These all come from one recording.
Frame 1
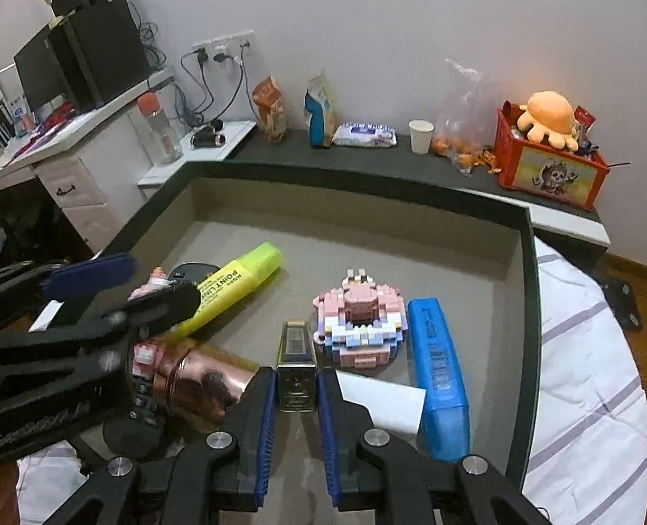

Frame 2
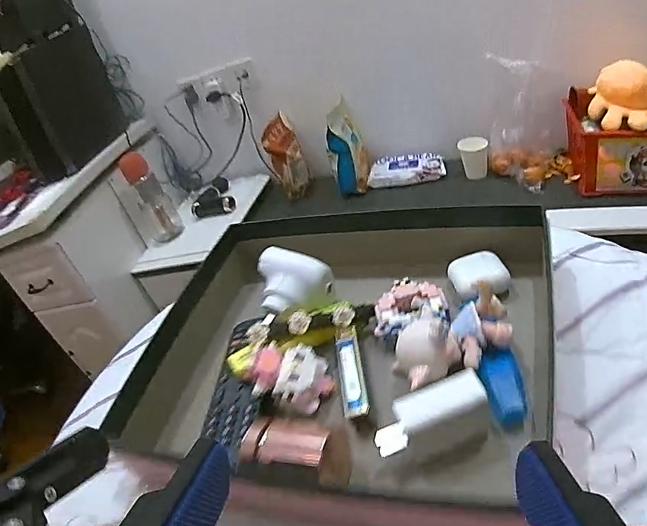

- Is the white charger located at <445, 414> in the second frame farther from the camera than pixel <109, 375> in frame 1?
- yep
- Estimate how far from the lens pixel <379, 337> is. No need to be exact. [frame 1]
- 17 centimetres
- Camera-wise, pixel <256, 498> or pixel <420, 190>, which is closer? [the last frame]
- pixel <256, 498>
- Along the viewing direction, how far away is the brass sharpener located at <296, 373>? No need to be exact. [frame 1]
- 11 centimetres
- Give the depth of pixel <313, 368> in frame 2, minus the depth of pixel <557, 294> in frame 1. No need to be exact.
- 11 centimetres
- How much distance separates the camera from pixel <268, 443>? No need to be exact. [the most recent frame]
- 24 centimetres
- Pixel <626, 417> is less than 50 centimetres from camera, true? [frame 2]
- yep
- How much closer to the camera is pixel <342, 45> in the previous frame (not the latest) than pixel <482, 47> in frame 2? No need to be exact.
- 16 centimetres
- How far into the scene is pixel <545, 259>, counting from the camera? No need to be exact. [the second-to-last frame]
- 23 centimetres
